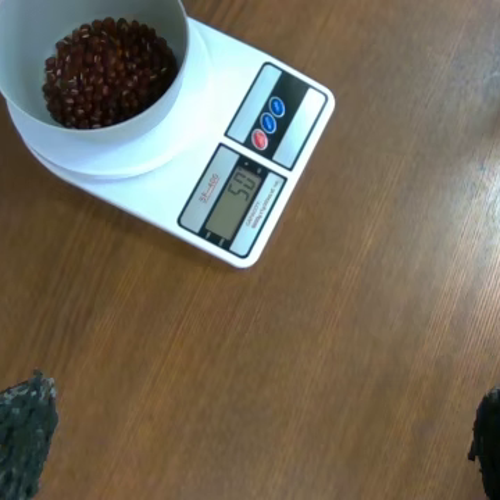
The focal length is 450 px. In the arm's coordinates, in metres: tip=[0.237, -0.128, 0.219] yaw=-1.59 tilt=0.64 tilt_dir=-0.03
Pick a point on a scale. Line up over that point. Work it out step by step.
Scale: at (203, 178)
Where the gripper would land: (268, 358)
Error right in the picture ≈ -0.048 m
Error up in the picture ≈ 0.126 m
Picture right, in the arm's axes = (cos(yaw), sin(yaw)) = (cos(-1.59), sin(-1.59)) = (-0.019, -1.000)
Picture up, in the arm's axes = (-sin(yaw), cos(yaw)) = (1.000, -0.019)
Move = error right × picture right + error up × picture up = -0.048 × (-0.019, -1.000) + 0.126 × (1.000, -0.019) = (0.127, 0.046) m
Target = tip + move = (0.237, -0.128) + (0.127, 0.046) = (0.364, -0.082) m
Length of the move = √(0.127² + 0.046²) = 0.135 m
Lined up already (within 0.02 m)? 0.135 ≥ 0.02, so no
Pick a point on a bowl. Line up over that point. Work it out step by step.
Bowl: at (29, 25)
Where the gripper would land: (268, 358)
Error right in the picture ≈ -0.157 m
Error up in the picture ≈ 0.211 m
Picture right, in the arm's axes = (cos(yaw), sin(yaw)) = (cos(-1.59), sin(-1.59)) = (-0.019, -1.000)
Picture up, in the arm's axes = (-sin(yaw), cos(yaw)) = (1.000, -0.019)
Move = error right × picture right + error up × picture up = -0.157 × (-0.019, -1.000) + 0.211 × (1.000, -0.019) = (0.214, 0.153) m
Target = tip + move = (0.237, -0.128) + (0.214, 0.153) = (0.451, 0.025) m
Length of the move = √(0.214² + 0.153²) = 0.263 m
Lined up already (within 0.02 m)? 0.263 ≥ 0.02, so no
